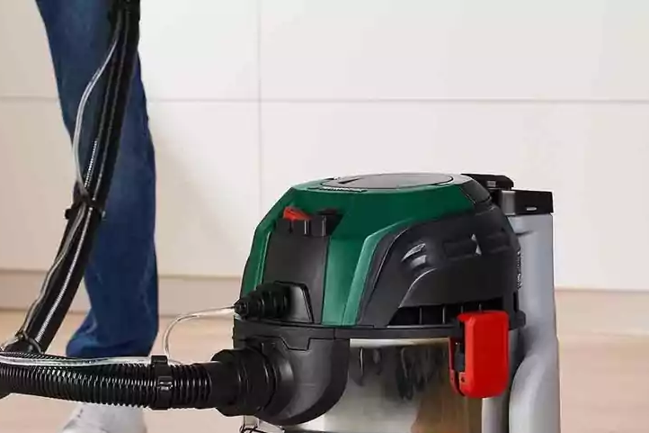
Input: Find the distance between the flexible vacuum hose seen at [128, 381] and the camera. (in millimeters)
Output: Approximately 2577 mm.
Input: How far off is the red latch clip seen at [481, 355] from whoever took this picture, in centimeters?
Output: 255.3 cm.
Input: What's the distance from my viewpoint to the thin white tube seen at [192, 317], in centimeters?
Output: About 280.2 cm from the camera.
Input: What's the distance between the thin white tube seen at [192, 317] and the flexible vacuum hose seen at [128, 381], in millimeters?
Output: I'd say 253 mm.
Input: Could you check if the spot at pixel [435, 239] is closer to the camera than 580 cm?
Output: yes
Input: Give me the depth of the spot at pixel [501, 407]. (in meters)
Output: That's 2.648 m.
